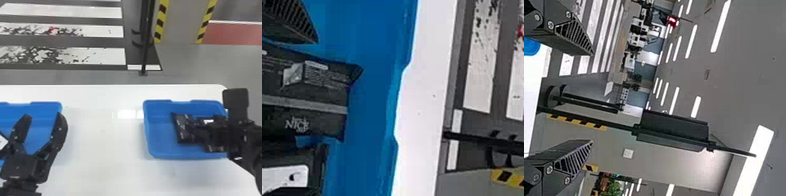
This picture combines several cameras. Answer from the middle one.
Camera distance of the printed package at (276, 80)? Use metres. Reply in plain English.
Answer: About 0.25m from the camera.
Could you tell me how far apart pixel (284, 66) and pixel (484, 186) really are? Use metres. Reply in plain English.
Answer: 2.24m
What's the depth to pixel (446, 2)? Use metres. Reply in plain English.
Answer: Looks like 0.46m.
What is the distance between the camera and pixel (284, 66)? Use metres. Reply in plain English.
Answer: Depth: 0.25m.
